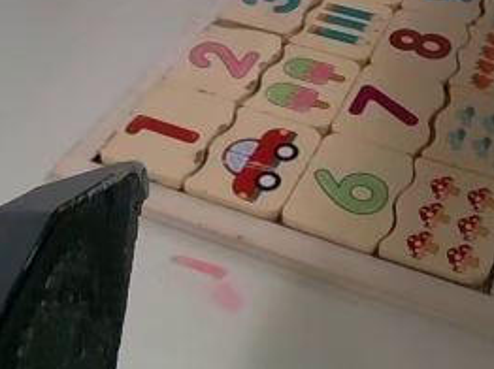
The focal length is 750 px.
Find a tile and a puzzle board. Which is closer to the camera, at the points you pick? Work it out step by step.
Tile: at (342, 202), depth ≈ 20.1 cm
Puzzle board: at (355, 127), depth ≈ 22.4 cm
Depths: 20.1 < 22.4
Closer: tile
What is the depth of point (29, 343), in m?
0.064
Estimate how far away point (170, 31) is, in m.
0.258
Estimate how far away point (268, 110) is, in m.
0.228
